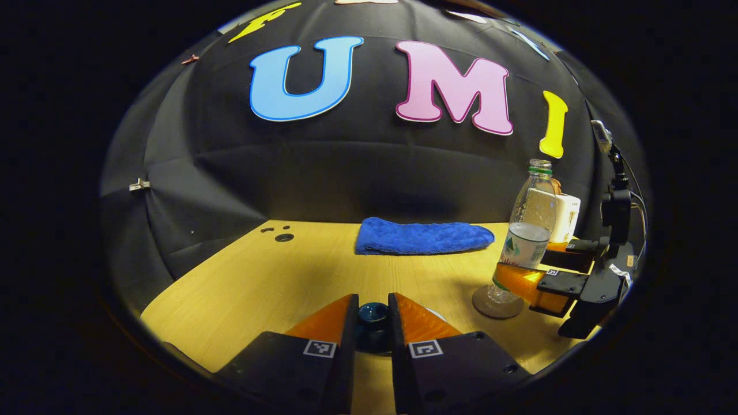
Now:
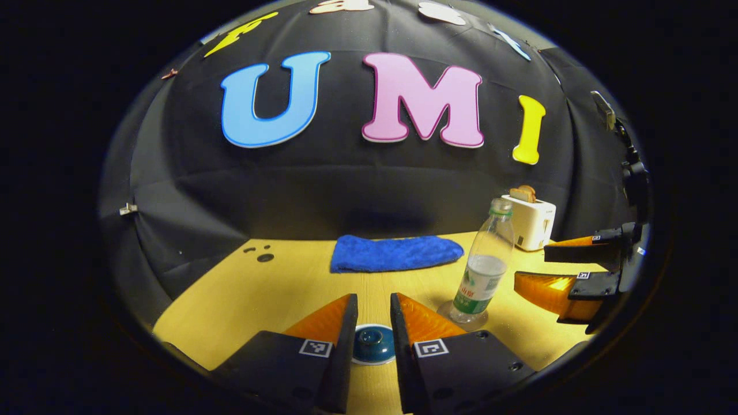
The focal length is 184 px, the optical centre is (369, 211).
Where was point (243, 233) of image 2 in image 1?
[261, 213]
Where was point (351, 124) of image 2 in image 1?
[385, 102]
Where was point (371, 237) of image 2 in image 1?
[397, 221]
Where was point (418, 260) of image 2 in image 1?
[449, 244]
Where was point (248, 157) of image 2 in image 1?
[275, 131]
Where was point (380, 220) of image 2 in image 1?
[409, 203]
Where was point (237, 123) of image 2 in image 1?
[267, 98]
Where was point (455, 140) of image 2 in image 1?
[486, 127]
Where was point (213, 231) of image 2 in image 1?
[230, 210]
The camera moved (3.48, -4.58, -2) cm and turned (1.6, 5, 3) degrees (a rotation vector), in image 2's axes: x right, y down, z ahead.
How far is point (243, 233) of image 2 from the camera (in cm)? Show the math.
Match in image 1: (261, 213)
Lens distortion: too large to triangulate
Estimated depth ~ 53.9 cm
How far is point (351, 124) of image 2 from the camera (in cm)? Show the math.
Match in image 1: (385, 102)
Lens distortion: too large to triangulate
Estimated depth ~ 40.9 cm
